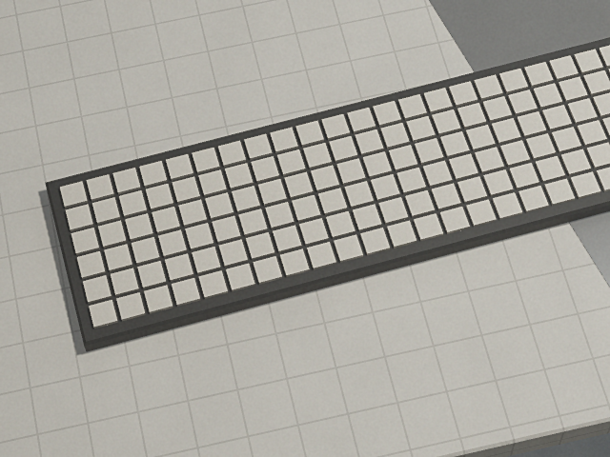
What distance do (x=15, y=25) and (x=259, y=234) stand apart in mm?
266

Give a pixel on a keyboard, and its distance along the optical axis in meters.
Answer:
(335, 194), 1.084 meters

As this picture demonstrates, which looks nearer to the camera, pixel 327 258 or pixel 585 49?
pixel 327 258

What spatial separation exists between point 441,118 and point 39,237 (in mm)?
295

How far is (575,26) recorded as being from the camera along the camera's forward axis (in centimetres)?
116.4

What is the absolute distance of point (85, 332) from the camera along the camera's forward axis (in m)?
1.044

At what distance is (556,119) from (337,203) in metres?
0.168

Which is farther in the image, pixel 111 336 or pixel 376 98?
pixel 376 98

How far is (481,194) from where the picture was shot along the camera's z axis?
3.547 ft

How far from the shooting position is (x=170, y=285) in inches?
41.68

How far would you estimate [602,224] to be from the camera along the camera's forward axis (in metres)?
1.087

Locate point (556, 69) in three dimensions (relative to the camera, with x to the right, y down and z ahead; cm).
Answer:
(18.0, -11.4, 112.6)

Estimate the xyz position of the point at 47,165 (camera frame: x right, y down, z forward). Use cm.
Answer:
(-18.4, -4.5, 112.1)

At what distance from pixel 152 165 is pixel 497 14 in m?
0.285

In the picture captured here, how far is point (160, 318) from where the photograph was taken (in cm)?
104.8

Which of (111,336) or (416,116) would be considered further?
(416,116)

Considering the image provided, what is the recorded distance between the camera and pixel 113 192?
1093 mm

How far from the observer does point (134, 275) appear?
105.9cm
